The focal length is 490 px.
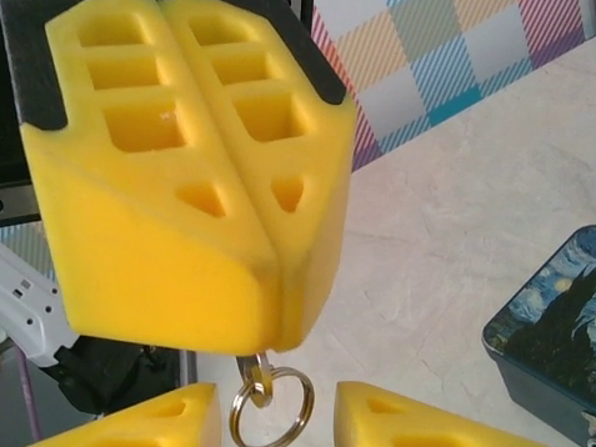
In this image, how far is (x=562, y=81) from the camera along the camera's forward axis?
65.1cm

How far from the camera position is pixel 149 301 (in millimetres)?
66

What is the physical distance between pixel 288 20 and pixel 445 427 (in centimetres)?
7.6

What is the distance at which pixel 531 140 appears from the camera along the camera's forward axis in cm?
59.2

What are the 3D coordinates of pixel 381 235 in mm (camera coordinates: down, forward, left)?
(14, 588, -98)

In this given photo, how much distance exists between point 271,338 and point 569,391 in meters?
0.293

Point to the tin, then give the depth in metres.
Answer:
(574, 321), 0.322 metres

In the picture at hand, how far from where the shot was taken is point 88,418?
1.878ft

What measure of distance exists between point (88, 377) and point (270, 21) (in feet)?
1.398

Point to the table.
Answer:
(436, 209)

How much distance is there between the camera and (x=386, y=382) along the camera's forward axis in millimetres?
439

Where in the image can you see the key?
(254, 368)

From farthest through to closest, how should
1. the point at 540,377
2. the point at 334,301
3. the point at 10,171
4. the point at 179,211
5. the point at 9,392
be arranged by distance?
the point at 9,392 → the point at 334,301 → the point at 540,377 → the point at 10,171 → the point at 179,211

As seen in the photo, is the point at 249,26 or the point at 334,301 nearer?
the point at 249,26

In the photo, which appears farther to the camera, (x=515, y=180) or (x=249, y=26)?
(x=515, y=180)

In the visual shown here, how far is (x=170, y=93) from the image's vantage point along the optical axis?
7.2 cm

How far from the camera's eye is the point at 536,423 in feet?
1.180

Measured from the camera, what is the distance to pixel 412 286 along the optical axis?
0.508m

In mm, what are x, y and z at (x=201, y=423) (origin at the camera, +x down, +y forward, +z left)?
(31, 75, 15)

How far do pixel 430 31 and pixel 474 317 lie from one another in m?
0.445
